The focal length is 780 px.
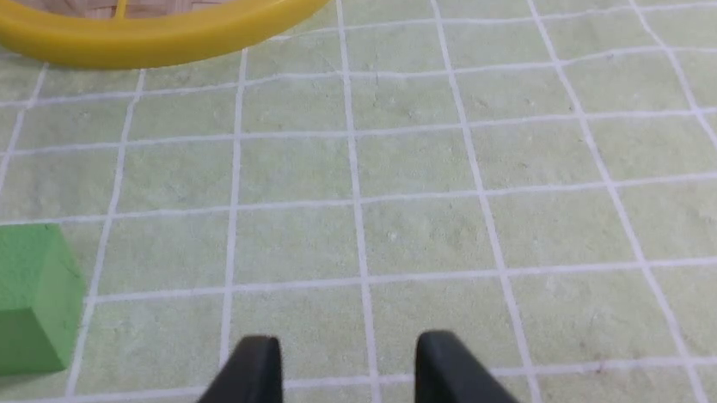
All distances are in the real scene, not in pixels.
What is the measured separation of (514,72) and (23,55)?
241mm

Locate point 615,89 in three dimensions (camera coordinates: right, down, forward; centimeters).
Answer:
(11.5, -5.0, 35.7)

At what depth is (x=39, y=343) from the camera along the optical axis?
0.802ft

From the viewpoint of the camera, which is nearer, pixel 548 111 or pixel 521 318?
pixel 521 318

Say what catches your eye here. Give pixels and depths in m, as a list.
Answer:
- green cube (3,299): 0.233 m

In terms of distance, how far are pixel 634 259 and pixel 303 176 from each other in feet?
0.424

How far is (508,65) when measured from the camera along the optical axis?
372 millimetres

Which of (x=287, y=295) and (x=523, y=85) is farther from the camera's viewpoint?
(x=523, y=85)

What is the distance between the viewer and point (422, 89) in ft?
1.182

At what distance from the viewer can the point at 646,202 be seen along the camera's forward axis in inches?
12.13

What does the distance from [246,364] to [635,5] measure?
1.189 feet

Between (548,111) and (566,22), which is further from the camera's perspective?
(566,22)

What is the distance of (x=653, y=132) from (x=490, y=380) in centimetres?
26.5

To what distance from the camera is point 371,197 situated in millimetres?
311

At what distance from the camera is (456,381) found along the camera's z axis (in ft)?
0.322

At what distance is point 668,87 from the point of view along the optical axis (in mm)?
359

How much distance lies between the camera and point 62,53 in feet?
1.218

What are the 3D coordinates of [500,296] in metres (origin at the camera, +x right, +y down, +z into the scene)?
(0.050, 0.033, 0.277)
